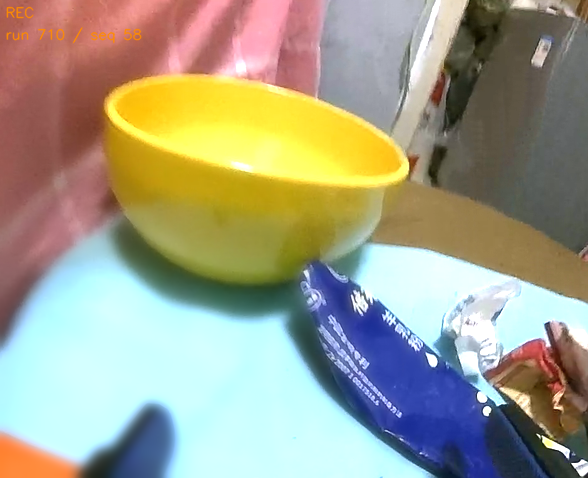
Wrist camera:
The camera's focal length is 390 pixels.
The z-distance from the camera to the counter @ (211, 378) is thirteen centimetres.
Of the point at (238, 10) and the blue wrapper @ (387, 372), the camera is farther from the point at (238, 10).
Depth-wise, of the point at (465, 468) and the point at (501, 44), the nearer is the point at (465, 468).
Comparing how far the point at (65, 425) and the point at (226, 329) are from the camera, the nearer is the point at (65, 425).
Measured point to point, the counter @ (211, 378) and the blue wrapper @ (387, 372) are six centimetres apart.
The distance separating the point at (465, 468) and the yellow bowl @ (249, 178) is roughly twelve centimetres.
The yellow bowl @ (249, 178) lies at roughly eleven centimetres from the camera.
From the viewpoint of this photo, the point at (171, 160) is eleven centimetres away.
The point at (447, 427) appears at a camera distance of twelve centimetres.
